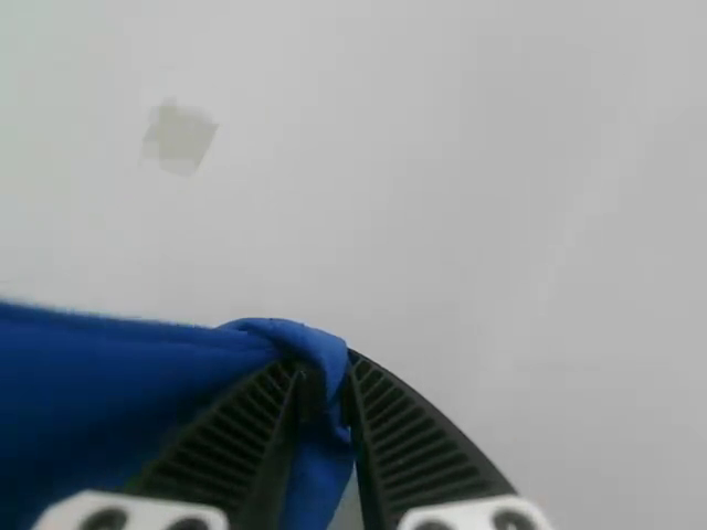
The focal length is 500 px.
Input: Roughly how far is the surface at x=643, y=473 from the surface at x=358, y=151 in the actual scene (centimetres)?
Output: 56.0 cm.
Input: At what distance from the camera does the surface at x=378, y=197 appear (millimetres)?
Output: 610 mm.
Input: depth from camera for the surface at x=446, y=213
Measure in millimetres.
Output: 648 mm.
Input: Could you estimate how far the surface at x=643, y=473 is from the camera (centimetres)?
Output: 66.0 cm.
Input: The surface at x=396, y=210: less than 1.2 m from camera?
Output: Yes.
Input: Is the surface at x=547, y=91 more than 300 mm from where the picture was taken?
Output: Yes.
